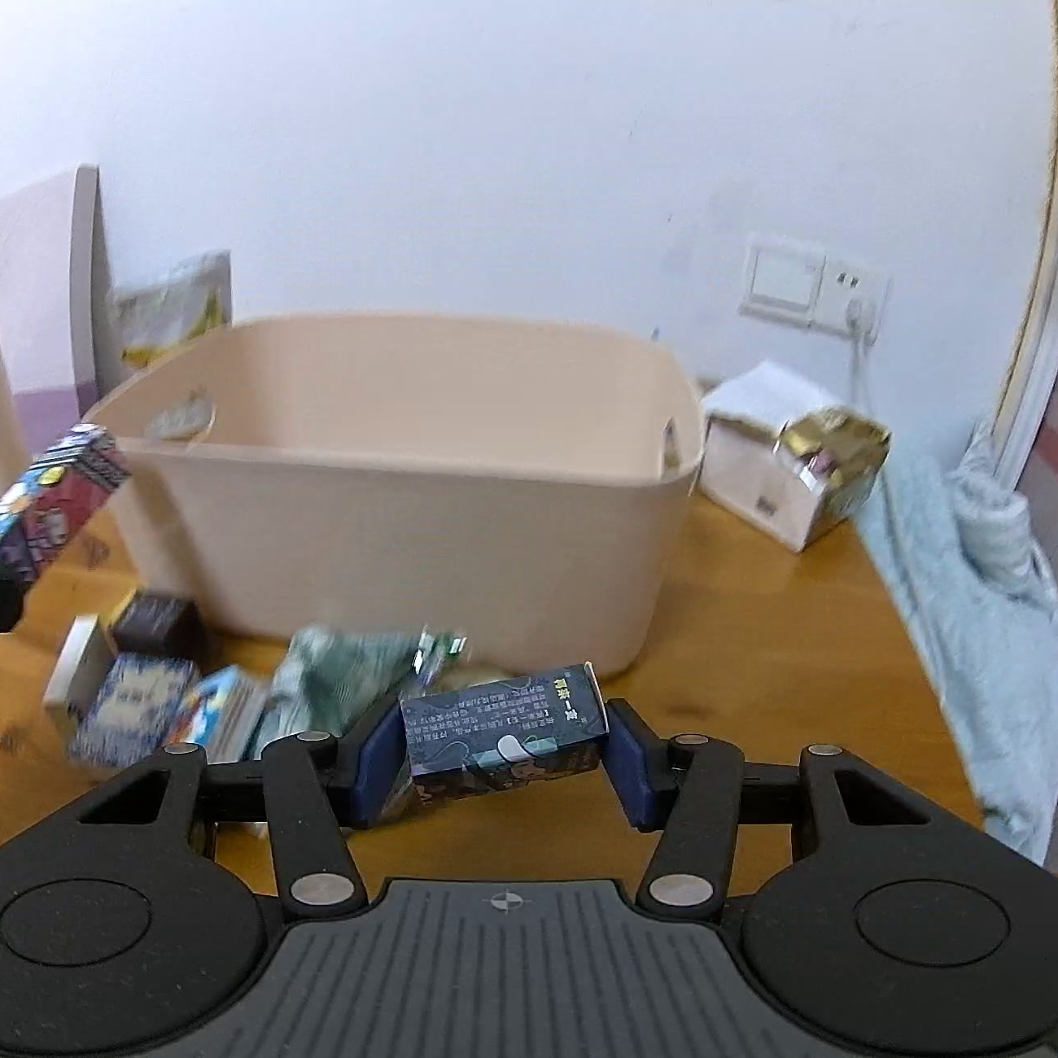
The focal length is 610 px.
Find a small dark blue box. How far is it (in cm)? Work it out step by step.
Location: (504, 727)
Edges: (407, 751), (606, 714)
Apparent size = √((606 - 407)² + (751 - 714)²) = 202 px
True size ≈ 4.3 cm
Depth = focal length · true size / apparent size = 610 · 4.3 / 202 = 13.0 cm
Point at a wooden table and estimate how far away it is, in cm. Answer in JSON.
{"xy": [771, 618], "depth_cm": 32.9}
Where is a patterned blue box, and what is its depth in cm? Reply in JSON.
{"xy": [133, 701], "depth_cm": 23.4}
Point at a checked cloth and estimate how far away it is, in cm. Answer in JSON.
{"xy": [339, 676], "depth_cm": 21.4}
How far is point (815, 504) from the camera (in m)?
0.358
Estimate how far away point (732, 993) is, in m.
0.041
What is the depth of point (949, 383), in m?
0.578
